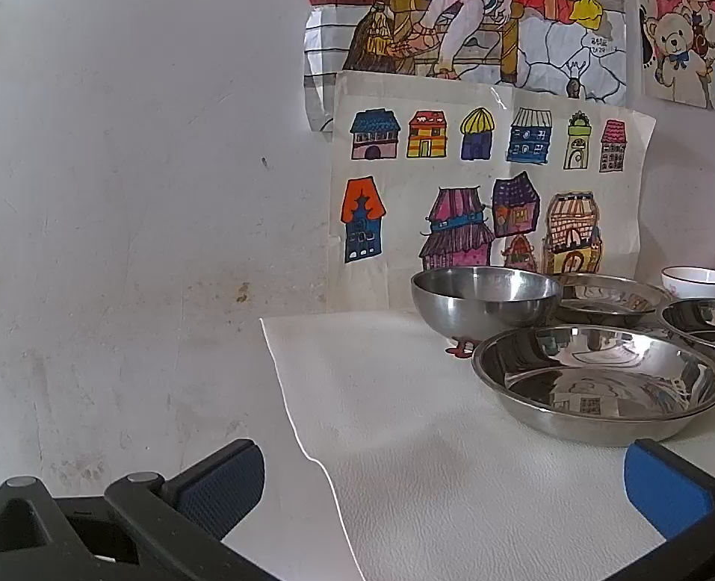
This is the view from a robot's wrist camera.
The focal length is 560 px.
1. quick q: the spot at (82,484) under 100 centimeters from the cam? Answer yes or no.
yes
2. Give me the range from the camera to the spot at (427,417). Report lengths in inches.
The depth is 13.0 inches.
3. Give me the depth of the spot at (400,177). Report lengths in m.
Around 0.535 meters.
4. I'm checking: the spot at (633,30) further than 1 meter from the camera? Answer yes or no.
no
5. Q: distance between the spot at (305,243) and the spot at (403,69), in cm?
Somewhere around 19.2 centimeters.
